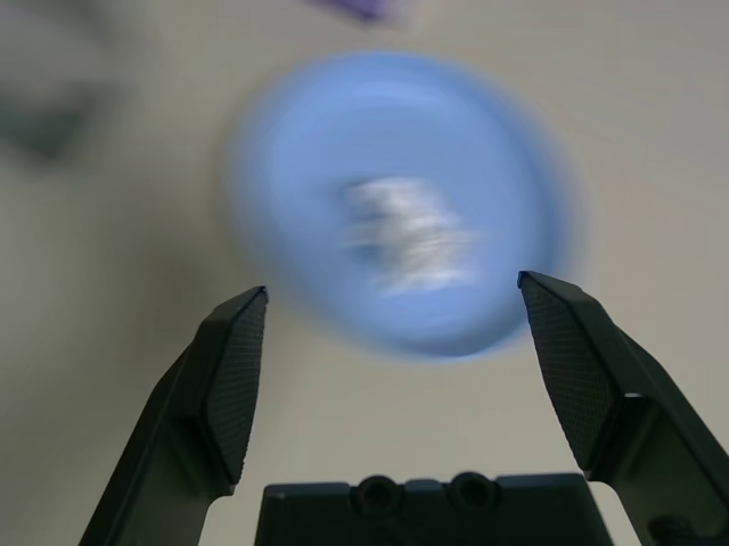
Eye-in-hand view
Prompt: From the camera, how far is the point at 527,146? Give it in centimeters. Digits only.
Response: 31

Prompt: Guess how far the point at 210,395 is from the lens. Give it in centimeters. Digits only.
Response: 8

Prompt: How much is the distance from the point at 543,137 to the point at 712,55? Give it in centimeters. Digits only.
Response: 25

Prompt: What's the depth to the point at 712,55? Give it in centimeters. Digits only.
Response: 42

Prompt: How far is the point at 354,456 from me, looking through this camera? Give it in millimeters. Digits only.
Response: 234

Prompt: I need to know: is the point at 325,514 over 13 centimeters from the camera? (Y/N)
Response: N

